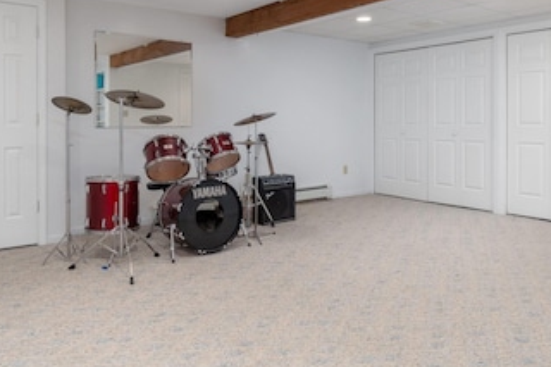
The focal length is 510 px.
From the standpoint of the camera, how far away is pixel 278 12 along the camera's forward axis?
15.6 ft

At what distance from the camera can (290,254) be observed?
4.16 meters

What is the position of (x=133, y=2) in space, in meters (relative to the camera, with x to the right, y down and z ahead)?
(-1.36, -1.75, 4.80)

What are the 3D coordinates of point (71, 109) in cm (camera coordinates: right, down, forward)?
(-149, -56, 376)

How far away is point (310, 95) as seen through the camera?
6.39m

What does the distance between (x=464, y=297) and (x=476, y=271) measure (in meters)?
0.57

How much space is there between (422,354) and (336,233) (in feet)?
8.14

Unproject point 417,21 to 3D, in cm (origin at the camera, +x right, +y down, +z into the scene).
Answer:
(156, -178, 537)

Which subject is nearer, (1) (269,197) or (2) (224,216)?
(2) (224,216)

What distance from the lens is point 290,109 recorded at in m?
6.21

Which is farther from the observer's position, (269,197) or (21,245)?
(269,197)

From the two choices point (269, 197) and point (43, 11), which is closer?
point (43, 11)

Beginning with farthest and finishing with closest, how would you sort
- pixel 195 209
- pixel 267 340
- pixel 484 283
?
1. pixel 195 209
2. pixel 484 283
3. pixel 267 340

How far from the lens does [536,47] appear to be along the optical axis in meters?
5.14

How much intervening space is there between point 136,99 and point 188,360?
81.7 inches

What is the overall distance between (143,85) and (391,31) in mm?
3024

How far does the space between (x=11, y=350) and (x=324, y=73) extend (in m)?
4.94

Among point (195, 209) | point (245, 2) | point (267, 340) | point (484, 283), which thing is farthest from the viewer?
point (245, 2)

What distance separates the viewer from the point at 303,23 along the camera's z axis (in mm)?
4636

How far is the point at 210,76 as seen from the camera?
545 centimetres

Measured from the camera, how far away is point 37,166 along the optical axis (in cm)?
440

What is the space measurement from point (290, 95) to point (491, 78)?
2.33m

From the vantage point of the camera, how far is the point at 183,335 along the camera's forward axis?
266cm
